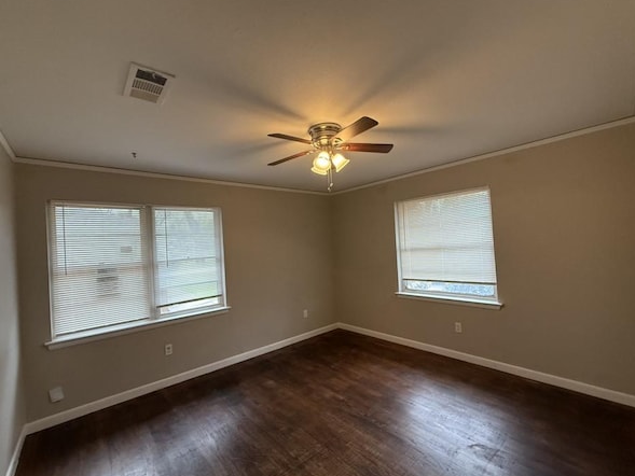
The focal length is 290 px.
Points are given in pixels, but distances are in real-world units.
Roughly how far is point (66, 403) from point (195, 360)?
119 centimetres

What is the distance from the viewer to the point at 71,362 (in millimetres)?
2655

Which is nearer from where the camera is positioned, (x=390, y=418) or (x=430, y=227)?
(x=390, y=418)

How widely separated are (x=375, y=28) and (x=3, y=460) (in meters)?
3.29

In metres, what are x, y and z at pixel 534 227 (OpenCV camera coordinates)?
(2.18, -0.10, 2.99)

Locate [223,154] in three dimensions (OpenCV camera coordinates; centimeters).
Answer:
(-90, -80, 277)

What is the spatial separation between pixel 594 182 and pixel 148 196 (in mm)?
4384

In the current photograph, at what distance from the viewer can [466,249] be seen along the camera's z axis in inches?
140

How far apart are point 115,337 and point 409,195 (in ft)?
12.6

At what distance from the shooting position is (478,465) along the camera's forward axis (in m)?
1.92

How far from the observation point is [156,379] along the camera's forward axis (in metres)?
3.14

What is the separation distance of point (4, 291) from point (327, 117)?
2612 mm

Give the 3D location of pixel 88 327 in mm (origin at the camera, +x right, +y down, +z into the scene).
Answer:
(-2274, 897, 2823)

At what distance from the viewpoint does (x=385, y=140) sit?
8.65 ft

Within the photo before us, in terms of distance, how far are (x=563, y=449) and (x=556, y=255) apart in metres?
1.65

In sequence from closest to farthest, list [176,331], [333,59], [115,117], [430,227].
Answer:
[333,59], [115,117], [176,331], [430,227]

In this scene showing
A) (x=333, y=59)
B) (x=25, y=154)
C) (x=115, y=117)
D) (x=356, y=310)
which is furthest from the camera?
(x=356, y=310)

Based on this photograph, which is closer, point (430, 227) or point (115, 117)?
point (115, 117)

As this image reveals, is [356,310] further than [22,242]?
Yes

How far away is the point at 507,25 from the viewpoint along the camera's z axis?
1302 millimetres

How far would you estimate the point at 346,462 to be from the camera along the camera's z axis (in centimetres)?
198

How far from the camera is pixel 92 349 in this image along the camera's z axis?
276 centimetres

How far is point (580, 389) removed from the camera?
2730 millimetres
